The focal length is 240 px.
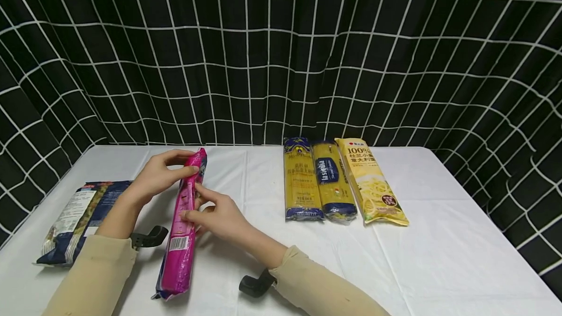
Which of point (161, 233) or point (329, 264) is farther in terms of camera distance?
point (329, 264)

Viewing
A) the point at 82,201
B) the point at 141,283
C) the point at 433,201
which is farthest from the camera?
the point at 433,201

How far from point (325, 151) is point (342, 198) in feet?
0.554

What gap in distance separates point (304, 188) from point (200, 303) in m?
0.318

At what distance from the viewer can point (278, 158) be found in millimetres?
691

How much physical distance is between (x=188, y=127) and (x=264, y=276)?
466mm

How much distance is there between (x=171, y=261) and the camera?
1.277 feet

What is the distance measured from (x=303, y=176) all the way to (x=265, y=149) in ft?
0.568

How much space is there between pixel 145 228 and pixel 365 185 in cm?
49.5

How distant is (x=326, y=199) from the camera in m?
0.561

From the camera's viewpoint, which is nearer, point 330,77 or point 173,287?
point 173,287

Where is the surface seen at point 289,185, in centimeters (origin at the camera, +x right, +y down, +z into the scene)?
(2.0, 7.3, 58.7)

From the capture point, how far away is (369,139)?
73.1 cm

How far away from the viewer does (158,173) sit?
417 millimetres

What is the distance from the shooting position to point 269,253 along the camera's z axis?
377 mm

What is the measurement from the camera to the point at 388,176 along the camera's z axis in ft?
2.121

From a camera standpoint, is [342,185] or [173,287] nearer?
[173,287]

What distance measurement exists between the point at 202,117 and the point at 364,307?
56.6 cm

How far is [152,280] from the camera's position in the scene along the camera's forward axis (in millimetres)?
420

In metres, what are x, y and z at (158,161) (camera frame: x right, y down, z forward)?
(-0.225, 0.007, 0.437)

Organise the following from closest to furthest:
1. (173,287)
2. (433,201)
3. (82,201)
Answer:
(173,287) < (82,201) < (433,201)

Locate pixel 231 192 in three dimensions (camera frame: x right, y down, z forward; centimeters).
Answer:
(-11.9, 9.1, 58.6)

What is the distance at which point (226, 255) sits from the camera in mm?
466
